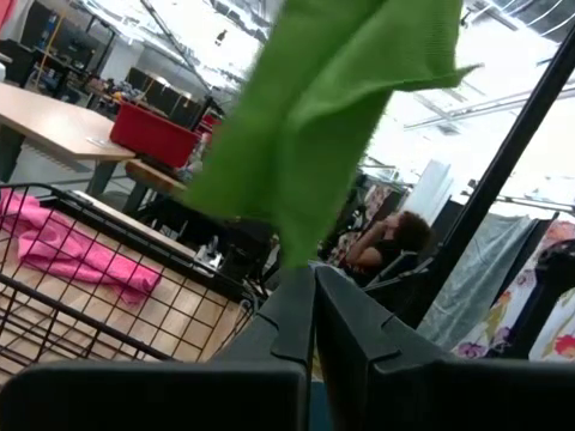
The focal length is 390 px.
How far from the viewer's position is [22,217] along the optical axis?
0.529 m

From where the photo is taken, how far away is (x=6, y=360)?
13.32 inches

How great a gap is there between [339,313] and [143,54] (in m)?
5.343

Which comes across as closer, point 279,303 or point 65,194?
point 279,303

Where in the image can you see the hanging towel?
(314, 114)

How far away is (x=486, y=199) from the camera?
740 mm

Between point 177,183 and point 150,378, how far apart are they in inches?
73.50

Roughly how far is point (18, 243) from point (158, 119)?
1662 millimetres

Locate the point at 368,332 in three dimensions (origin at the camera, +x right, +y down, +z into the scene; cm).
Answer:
(1.4, 2.1, 6.8)

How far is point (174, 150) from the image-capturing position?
2101mm

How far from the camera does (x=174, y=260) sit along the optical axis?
0.757 meters

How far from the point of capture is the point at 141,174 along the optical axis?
5.770ft

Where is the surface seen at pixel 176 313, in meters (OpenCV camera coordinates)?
(-0.170, 0.150, 0.591)

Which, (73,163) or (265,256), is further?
(73,163)

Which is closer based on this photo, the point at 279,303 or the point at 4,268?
the point at 279,303

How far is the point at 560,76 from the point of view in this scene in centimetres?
69.9

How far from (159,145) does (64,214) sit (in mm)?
1447

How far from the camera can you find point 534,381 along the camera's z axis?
0.035 metres
